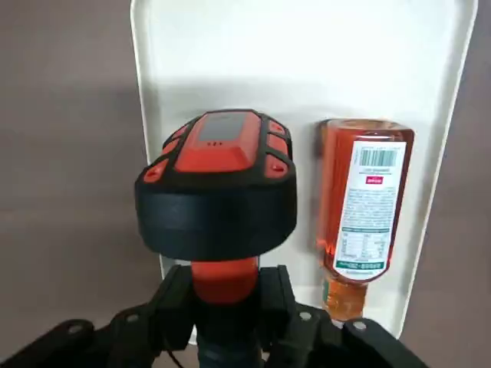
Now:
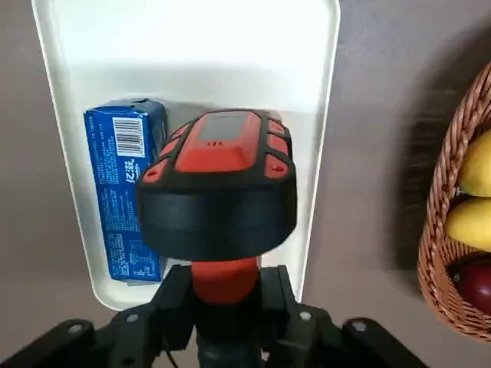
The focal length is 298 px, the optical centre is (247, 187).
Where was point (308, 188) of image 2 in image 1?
[418, 205]
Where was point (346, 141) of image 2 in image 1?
[467, 153]
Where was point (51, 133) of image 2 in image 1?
[135, 153]
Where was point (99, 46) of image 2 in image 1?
[195, 56]
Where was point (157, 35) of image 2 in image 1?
[261, 42]
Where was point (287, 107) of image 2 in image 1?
[402, 117]
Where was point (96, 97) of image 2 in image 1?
[187, 112]
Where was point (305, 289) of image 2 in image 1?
[404, 321]
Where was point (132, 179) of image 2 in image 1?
hidden
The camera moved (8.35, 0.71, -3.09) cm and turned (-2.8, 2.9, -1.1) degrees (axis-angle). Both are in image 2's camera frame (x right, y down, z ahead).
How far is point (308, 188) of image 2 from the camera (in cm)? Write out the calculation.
Same point in image 1: (418, 205)
Lens distortion: small
Without the rotation = (418, 205) rotated by (2.8, -2.9, 1.1) degrees = (398, 193)
Parallax in x = 398 - 308 = 90 px
Pixels from centre = 398 - 247 = 151 px
Depth = (focal length · move right - pixels from centre · move ahead) / parallax = (298 · 8.35 - 151 · (-3.09)) / 90 = (2488.3 - (-466.59)) / 90 = 2954.89 / 90 = 32.8 cm
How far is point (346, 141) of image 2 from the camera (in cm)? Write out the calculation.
Same point in image 1: (467, 153)
Lens distortion: small
Without the rotation = (467, 153) rotated by (2.8, -2.9, 1.1) degrees = (447, 144)
Parallax in x = 447 - 346 = 101 px
Pixels from centre = 447 - 247 = 200 px
Depth = (focal length · move right - pixels from centre · move ahead) / parallax = (298 · 8.35 - 200 · (-3.09)) / 101 = (2488.3 - (-618)) / 101 = 3106.3 / 101 = 30.8 cm
